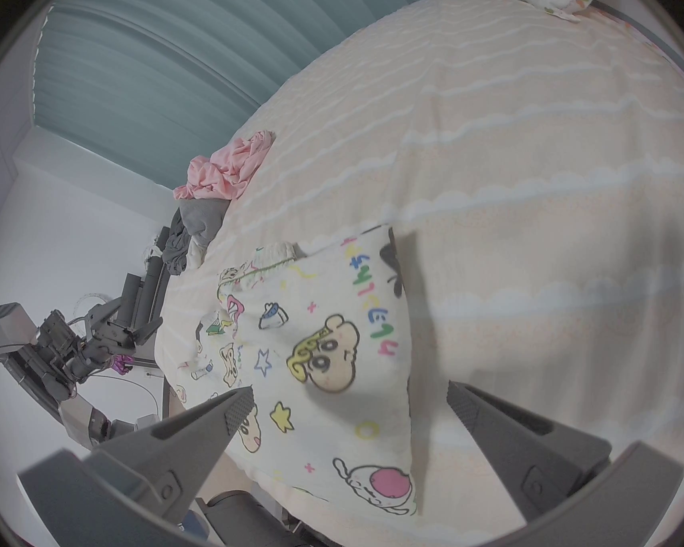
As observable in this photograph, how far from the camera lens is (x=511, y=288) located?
0.097m

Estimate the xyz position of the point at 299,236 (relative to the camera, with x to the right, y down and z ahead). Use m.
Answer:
(-0.051, -0.044, 0.243)

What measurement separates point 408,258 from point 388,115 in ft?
0.645

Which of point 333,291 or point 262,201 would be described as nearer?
point 333,291

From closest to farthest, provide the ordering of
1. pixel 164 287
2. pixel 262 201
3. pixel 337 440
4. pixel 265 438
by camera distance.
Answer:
pixel 337 440
pixel 265 438
pixel 262 201
pixel 164 287

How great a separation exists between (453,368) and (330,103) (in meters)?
0.461

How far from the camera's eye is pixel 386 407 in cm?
9.2

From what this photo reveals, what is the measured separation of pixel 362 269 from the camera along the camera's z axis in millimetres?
122

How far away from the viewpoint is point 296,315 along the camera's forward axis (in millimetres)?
141

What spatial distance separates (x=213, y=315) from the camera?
11.10 inches

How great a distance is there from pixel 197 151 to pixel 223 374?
2.210 metres

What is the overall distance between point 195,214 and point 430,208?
0.549m

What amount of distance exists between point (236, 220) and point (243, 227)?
0.219ft

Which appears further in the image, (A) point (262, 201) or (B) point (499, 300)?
(A) point (262, 201)

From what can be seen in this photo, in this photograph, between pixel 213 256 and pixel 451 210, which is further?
pixel 213 256

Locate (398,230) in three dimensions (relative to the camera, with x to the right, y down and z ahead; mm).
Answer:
(44, -34, 159)

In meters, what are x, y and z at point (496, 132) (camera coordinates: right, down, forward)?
(0.125, -0.118, 0.126)

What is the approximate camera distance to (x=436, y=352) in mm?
113

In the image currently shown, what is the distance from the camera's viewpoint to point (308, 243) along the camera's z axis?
0.226 m

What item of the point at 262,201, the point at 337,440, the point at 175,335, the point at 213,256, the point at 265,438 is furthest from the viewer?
the point at 175,335

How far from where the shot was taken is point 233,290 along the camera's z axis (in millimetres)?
209

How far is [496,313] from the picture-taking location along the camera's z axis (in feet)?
0.326

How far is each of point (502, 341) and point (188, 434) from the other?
14.4cm
